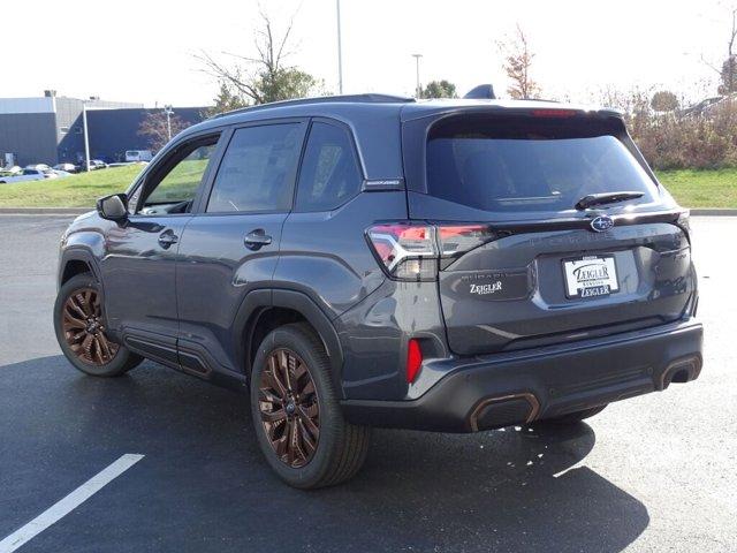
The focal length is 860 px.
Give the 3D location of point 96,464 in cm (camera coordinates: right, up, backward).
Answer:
(-144, -100, -458)

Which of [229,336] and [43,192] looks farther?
[43,192]

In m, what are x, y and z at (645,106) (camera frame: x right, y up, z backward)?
(8.43, 5.17, -26.30)

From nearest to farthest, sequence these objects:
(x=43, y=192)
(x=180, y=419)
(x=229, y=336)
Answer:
(x=229, y=336), (x=180, y=419), (x=43, y=192)

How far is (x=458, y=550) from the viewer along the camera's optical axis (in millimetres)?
3500

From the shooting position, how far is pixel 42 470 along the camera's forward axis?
451cm

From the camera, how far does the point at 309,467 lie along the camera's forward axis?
13.3 feet

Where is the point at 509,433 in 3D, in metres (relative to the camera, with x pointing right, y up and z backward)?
(0.80, -0.89, -4.91)

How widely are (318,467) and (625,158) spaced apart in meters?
2.11

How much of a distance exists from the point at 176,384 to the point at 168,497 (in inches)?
84.4

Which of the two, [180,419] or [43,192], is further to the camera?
[43,192]

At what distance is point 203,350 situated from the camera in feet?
15.6

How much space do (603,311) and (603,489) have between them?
35.5 inches

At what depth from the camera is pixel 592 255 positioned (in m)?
3.81

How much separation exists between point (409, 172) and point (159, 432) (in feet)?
8.03

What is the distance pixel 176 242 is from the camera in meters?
4.91

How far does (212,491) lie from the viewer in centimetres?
418

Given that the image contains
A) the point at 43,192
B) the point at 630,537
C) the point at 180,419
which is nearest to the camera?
the point at 630,537

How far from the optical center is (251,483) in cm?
429

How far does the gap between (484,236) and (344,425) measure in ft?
3.54

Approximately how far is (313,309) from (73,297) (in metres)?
3.13

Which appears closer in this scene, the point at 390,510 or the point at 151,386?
the point at 390,510

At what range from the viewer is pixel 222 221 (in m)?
4.59
